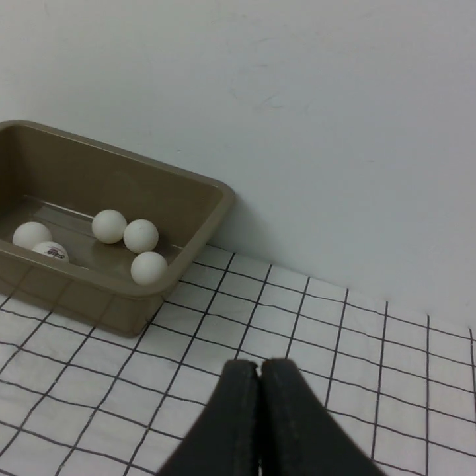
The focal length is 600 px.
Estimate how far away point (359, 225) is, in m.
0.673
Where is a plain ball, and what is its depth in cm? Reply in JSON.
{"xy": [139, 233], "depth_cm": 68.9}
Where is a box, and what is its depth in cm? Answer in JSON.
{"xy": [28, 172], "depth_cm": 75.4}
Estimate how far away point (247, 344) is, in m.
0.620
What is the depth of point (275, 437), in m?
0.092
